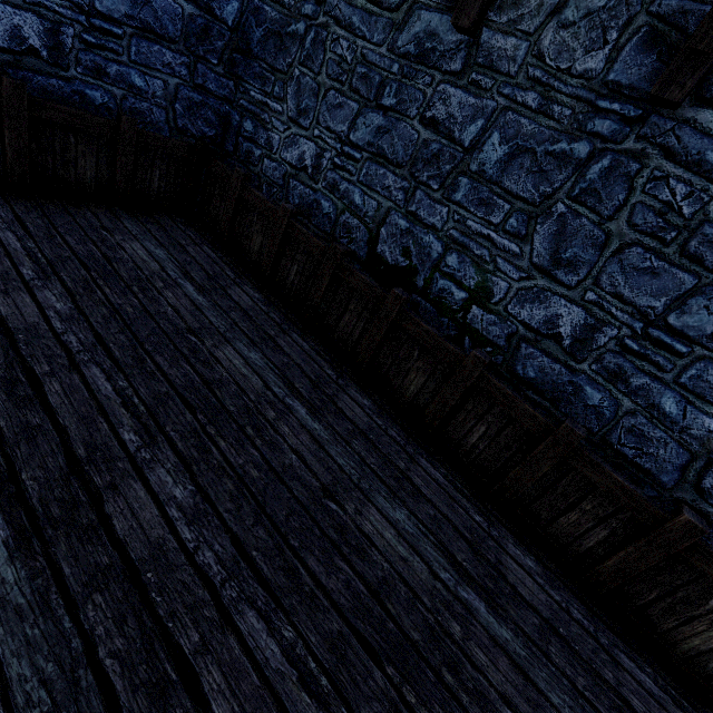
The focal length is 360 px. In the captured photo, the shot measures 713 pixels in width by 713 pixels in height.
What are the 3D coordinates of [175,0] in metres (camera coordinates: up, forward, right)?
(3.92, 3.92, -1.99)

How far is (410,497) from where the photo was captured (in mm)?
2992

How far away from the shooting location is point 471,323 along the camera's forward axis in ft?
11.7

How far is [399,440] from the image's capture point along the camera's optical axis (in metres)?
3.51

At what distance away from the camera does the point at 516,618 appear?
8.32 ft

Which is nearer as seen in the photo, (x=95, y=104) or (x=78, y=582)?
(x=78, y=582)

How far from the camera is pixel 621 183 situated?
2.70 m

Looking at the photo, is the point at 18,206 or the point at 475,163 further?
the point at 18,206

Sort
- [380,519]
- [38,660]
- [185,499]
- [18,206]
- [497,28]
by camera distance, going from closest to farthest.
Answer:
1. [38,660]
2. [185,499]
3. [380,519]
4. [497,28]
5. [18,206]

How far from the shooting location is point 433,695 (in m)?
1.94

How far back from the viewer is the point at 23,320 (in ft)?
8.80

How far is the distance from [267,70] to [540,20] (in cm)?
325

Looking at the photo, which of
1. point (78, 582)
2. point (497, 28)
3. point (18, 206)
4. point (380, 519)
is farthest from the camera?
point (18, 206)

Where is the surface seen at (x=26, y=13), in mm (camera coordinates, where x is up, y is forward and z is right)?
(3157, 3285, -3044)

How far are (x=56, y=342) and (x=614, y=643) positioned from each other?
15.8ft

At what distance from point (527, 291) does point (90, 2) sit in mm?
5077

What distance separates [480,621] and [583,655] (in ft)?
2.83

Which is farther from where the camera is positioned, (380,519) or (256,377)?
(256,377)

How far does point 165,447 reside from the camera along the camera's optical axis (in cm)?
238

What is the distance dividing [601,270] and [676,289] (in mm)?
501

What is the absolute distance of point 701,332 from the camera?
2.58 m

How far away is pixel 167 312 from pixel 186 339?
42cm

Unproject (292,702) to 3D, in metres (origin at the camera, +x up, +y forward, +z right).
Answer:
(-1.62, 1.67, -0.30)
